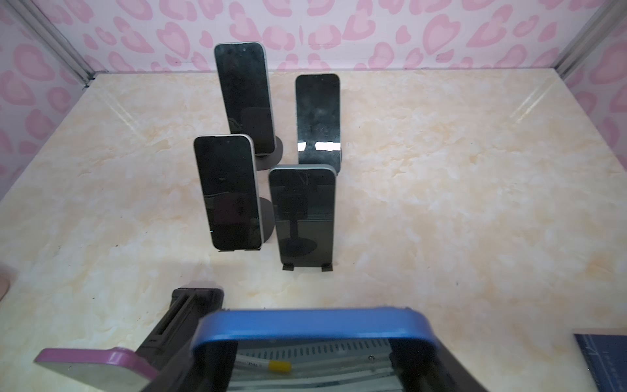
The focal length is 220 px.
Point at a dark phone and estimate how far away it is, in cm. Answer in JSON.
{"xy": [316, 87], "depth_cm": 33.8}
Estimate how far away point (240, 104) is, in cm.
33.0
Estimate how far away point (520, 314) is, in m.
0.28
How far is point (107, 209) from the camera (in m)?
0.39
